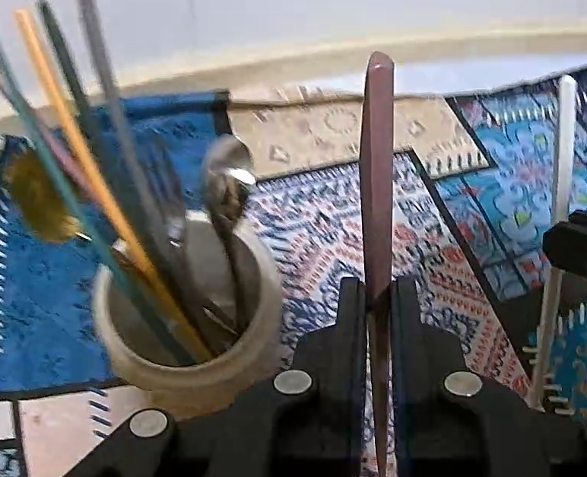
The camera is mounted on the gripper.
Tell me which of the utensil cup seen at (185, 353) and the mauve chopstick seen at (375, 172) sits nearer to the lens.
mauve chopstick
The point at (167, 35) or the point at (347, 444), farther from camera?
point at (167, 35)
The point at (160, 93) is how far from the camera, in inches? Round it.
15
Find the distance between the point at (241, 31) and the camera. (in inches) Round it.
15
Compute the norm of the vector from the mauve chopstick seen at (375, 172) to the utensil cup seen at (185, 353). (in inches) Round it.
6
Need depth of the point at (32, 198) from the camera. (in inches) Round it.
7
how far away is the point at (185, 448) from the camera in this shot
(in inches) Round it.
3
